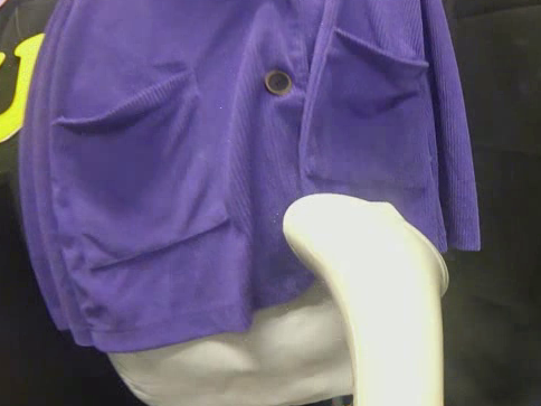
In the real scene, the purple jacket at pixel (x=229, y=131) and the spot at pixel (x=91, y=203) are separated by 128mm, point to point.
The distance from the camera to the spot at pixel (x=170, y=213) is 278mm.
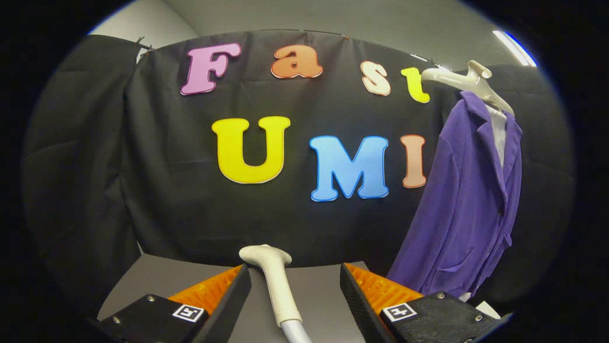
In the real scene, the spot at pixel (x=276, y=185) and the smooth grey counter at pixel (x=161, y=278) are separated by 580mm, point to point.
The distance from the camera to the smooth grey counter at pixel (x=161, y=278) is 239mm.
